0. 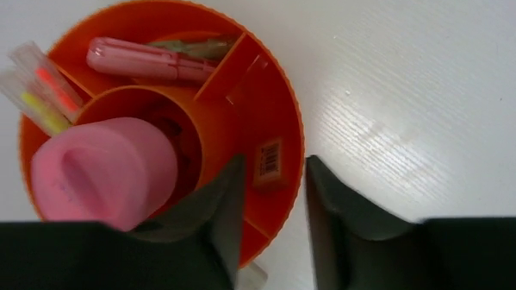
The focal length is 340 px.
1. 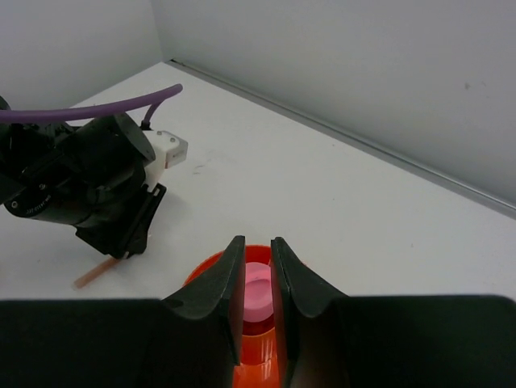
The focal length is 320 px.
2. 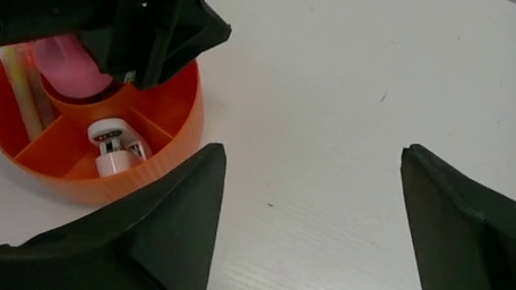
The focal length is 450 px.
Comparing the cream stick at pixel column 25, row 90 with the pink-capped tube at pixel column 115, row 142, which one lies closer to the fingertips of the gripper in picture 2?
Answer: The pink-capped tube
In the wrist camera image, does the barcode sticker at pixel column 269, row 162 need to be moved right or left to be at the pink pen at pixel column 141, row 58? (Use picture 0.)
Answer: Left
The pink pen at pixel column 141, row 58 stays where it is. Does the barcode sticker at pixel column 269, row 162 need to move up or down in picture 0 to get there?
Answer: Up
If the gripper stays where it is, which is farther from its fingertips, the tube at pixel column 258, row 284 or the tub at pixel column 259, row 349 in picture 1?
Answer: The tub
